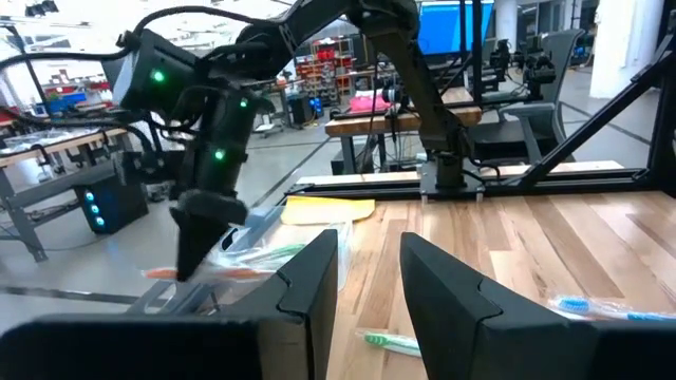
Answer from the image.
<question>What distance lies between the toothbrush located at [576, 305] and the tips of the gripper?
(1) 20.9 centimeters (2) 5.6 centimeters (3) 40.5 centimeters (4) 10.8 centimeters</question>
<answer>(3)</answer>
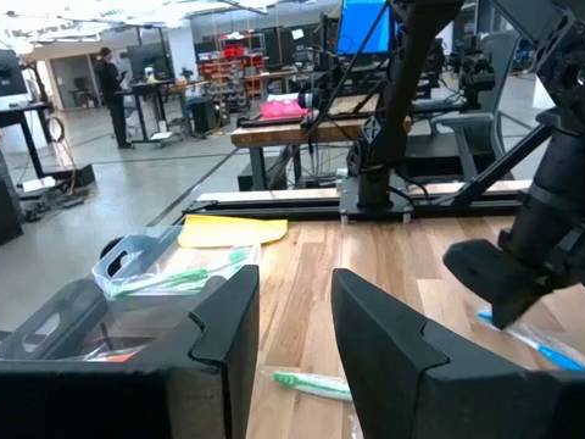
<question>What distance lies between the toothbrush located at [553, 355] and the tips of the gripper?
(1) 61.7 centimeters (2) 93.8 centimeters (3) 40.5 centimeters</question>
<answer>(3)</answer>
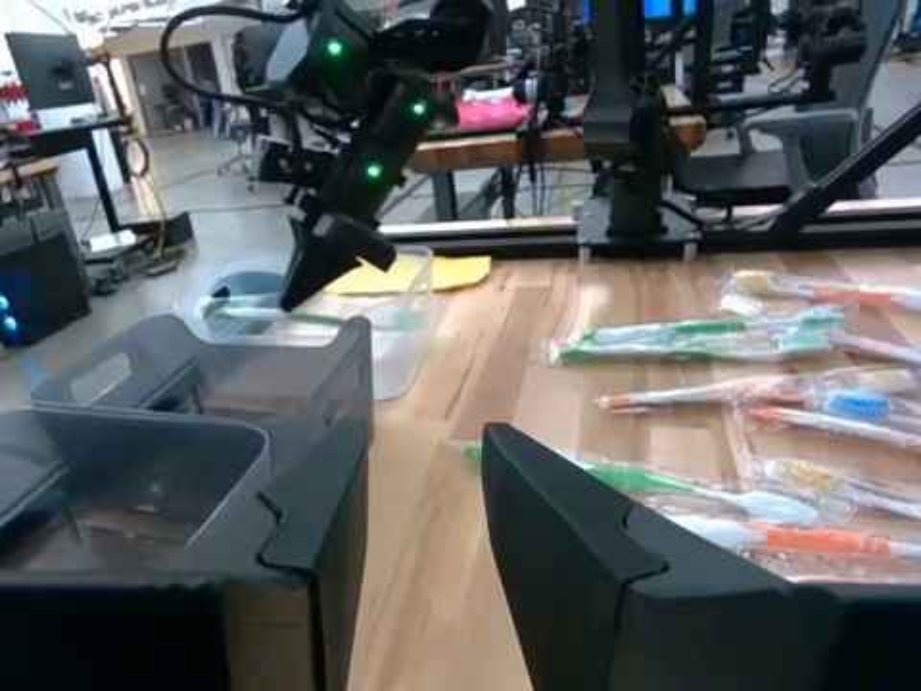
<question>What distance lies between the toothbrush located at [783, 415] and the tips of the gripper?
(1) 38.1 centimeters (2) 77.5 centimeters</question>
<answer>(1)</answer>
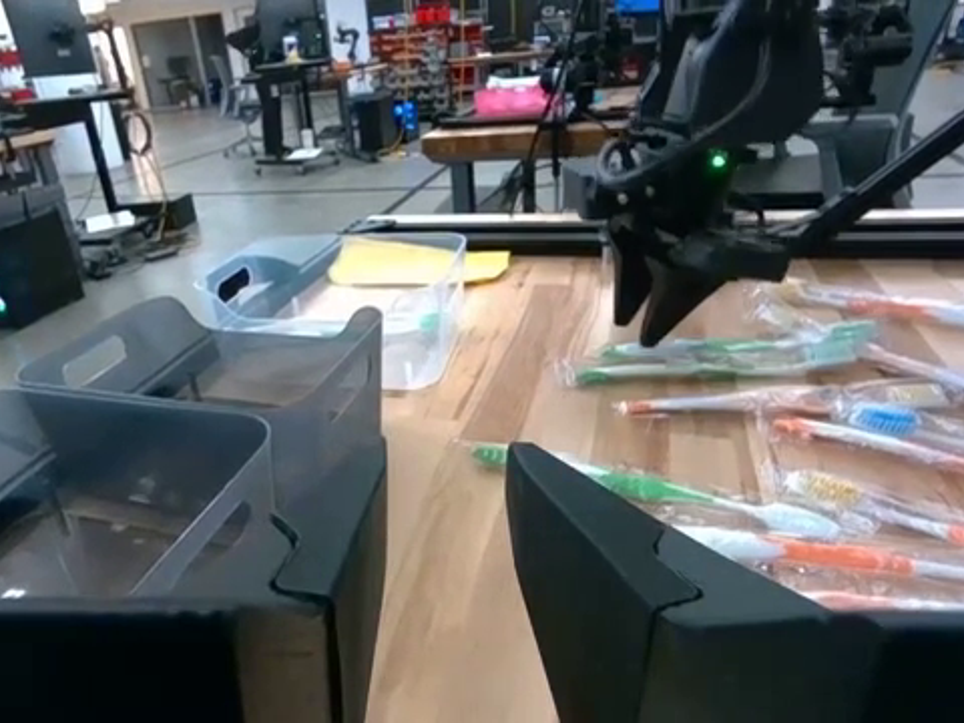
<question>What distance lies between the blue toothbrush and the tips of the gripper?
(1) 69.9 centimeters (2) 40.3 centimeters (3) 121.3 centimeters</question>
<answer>(2)</answer>
